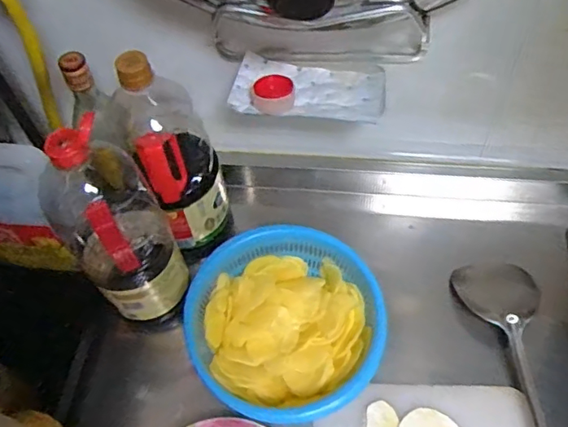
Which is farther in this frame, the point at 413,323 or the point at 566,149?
the point at 413,323

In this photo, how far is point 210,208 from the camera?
0.686 metres

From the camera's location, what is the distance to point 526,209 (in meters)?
0.752

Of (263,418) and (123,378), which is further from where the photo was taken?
(123,378)

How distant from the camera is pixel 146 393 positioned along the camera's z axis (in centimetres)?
76.7

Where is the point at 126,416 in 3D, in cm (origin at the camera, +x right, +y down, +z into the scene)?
(-21.6, 27.8, 74.9)

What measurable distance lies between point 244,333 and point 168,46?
0.412m

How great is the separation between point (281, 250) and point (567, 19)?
0.394 metres

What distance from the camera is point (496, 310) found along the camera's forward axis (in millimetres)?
657

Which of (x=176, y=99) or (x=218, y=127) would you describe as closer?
(x=176, y=99)

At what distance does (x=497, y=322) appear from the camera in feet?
2.087

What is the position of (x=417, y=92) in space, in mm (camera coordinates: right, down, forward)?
(171, -155, 702)

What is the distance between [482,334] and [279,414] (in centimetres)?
27.7

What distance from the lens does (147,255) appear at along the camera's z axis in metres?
0.586

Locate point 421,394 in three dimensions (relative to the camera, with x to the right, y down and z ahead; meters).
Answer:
(0.157, 0.206, 0.621)

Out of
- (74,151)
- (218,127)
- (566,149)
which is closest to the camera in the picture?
(74,151)

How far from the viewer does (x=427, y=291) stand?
1.076 metres

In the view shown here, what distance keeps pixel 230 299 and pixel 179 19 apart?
0.395m

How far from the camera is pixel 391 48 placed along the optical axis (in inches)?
23.45

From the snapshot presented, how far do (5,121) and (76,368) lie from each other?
11.62 inches

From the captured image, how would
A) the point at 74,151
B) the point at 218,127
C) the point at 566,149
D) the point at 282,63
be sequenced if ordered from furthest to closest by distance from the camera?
the point at 218,127 > the point at 566,149 > the point at 282,63 > the point at 74,151

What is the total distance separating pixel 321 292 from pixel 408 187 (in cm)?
22.0

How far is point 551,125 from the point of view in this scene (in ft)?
2.215
